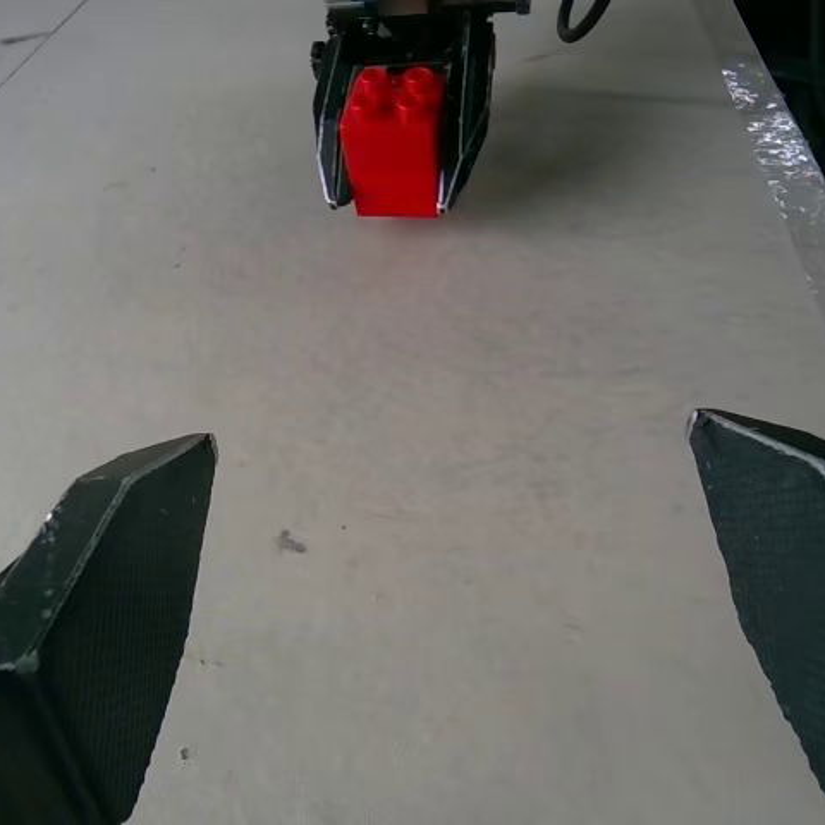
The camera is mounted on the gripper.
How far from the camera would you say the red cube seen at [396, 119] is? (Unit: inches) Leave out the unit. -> 8.7
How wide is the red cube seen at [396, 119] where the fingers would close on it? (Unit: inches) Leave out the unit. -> 1.3
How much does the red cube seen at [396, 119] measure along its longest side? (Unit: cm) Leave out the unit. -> 4.7
